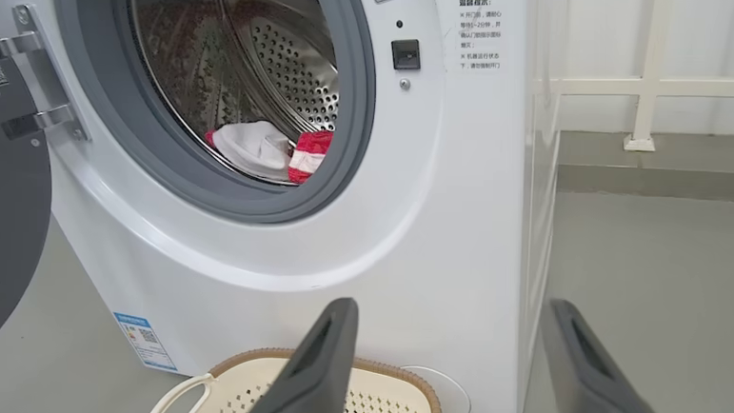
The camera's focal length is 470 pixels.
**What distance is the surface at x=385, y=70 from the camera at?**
That's 38 centimetres.

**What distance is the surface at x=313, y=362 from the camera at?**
That's 8 centimetres.

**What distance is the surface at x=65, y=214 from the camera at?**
That's 63 centimetres.

